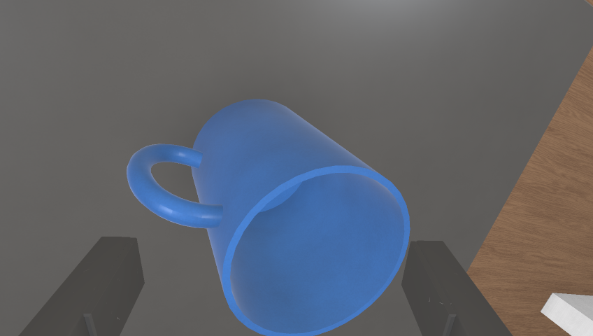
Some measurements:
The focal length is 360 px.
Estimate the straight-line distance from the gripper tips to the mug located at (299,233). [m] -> The mug located at (299,233) lies roughly 0.112 metres from the fingertips.
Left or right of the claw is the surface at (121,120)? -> From the hand's current position, the surface at (121,120) is to the left.
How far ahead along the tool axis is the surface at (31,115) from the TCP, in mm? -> Counting only the direction the gripper points, the surface at (31,115) is ahead of the jaw tips by 96 millimetres.
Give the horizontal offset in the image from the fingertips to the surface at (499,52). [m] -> Compared with the fingertips, the surface at (499,52) sits off to the side by 0.177 metres right.
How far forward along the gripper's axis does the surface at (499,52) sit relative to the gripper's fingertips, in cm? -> In the gripper's forward direction, the gap from the tips to the surface at (499,52) measures 20.0 centimetres.
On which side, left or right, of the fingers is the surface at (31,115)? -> With respect to the fingers, the surface at (31,115) is located on the left.
